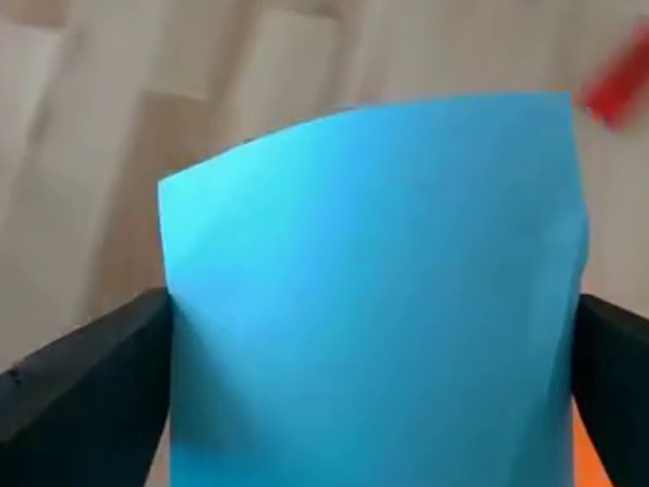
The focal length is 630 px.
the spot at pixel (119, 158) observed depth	0.268 m.
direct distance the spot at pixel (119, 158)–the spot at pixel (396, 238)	0.212 m.
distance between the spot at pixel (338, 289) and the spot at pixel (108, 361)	0.030 m.
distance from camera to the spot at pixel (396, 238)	0.083 m.
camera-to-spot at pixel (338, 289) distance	0.084 m.
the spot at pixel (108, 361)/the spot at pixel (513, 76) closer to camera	The spot at pixel (108, 361).
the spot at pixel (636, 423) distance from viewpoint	0.087 m.
